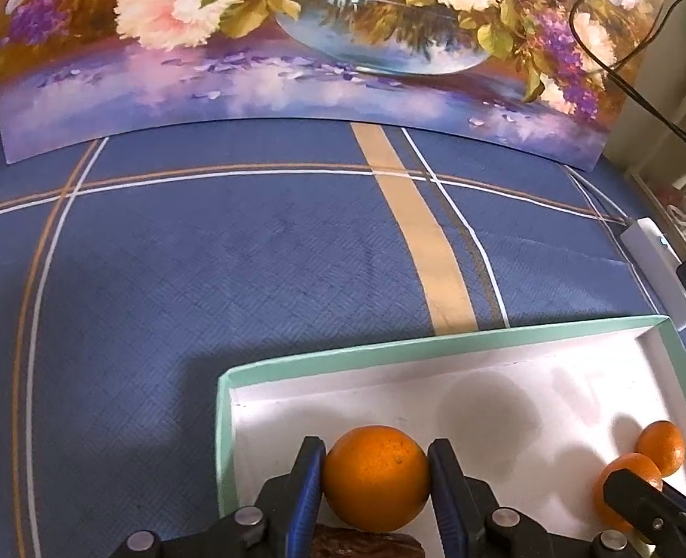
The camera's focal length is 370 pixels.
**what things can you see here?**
oranges, a box, a gripper, a tablecloth, a floral picture, a white plug strip or adapter, cables

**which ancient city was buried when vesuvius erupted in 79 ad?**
pompeii

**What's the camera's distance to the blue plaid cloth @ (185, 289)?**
15.9 centimeters

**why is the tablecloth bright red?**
it's not red, it's blue with stripes

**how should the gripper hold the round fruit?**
squeeze it gently around the middle so it doesn't get bruised or slip out.

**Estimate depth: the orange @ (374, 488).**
9.2 centimeters

